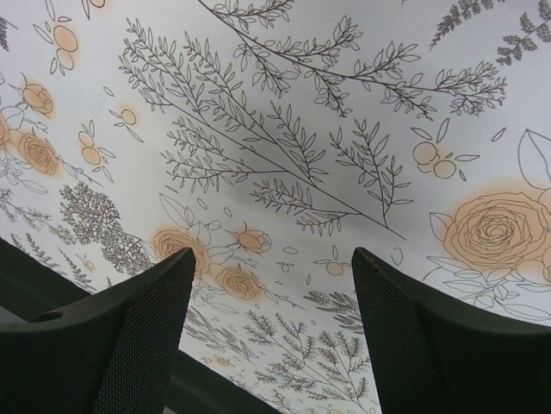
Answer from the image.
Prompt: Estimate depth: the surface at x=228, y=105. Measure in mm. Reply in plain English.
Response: Looks like 149 mm.

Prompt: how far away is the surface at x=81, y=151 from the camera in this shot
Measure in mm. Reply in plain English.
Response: Around 193 mm.

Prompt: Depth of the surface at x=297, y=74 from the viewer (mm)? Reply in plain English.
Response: Close to 133 mm.

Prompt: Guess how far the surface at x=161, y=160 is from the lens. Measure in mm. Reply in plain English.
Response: The depth is 178 mm.

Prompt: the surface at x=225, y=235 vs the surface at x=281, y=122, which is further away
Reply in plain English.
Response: The surface at x=225, y=235, it's more distant.

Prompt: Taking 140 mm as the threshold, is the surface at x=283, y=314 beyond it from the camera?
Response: Yep.

